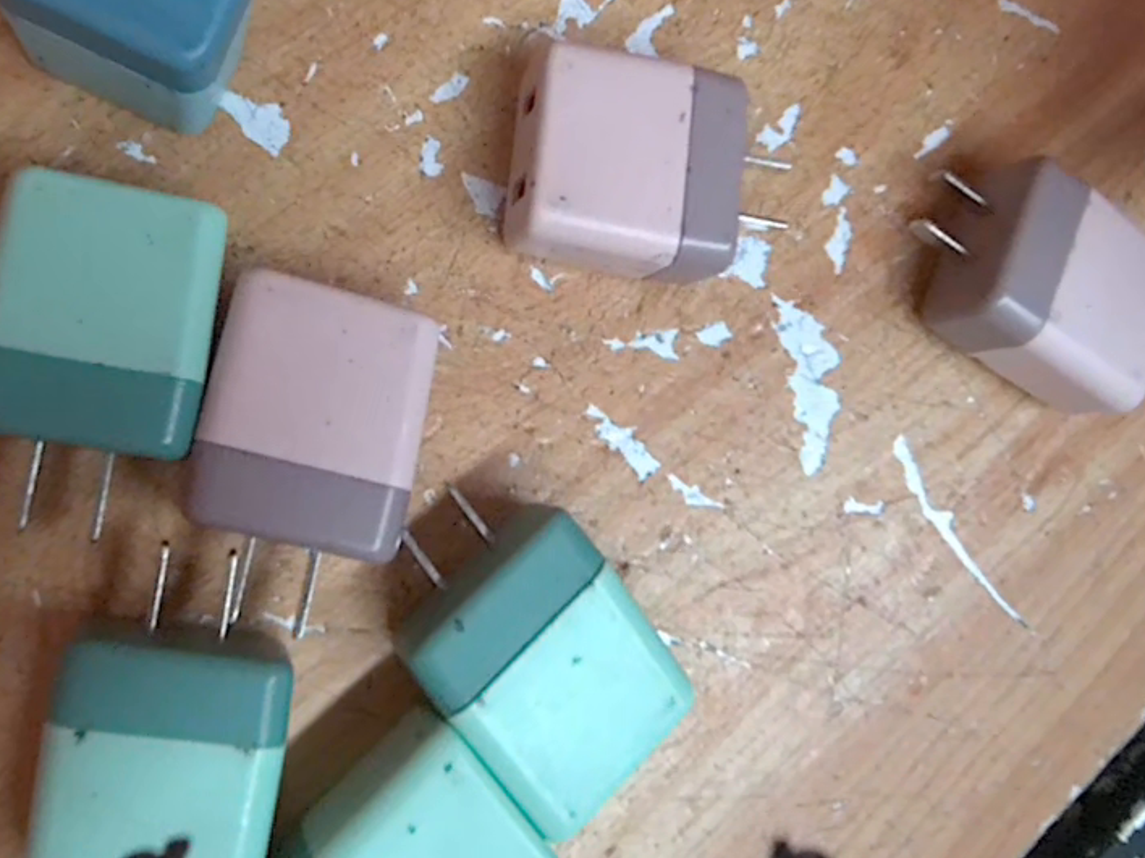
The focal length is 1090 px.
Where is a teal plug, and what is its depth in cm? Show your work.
Position in the image: (536, 651)
Endpoints: (445, 717), (617, 574)
Apparent size = √((617 - 445)² + (717 - 574)²) = 224 px
Physical size ≈ 4.1 cm
Distance from the camera = focal length · physical size / apparent size = 1090 · 4.1 / 224 = 20.0 cm
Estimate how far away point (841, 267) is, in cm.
26.2
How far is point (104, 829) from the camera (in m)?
0.183
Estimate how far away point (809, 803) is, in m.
0.241
